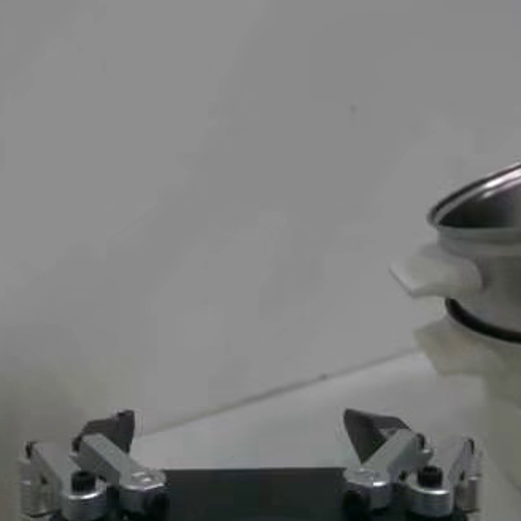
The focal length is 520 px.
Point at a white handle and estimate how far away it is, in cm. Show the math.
Pixel: (432, 272)
Edge pixels: (391, 271), (477, 268)
Span in pixels = √((477 - 391)² + (271 - 268)²) = 86 px
Real span ≈ 6.0 cm
Depth = focal length · real span / span in pixels = 520 · 6.0 / 86 = 36.3 cm
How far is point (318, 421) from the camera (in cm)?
60.3
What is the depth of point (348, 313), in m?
0.69
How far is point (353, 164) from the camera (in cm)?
64.6
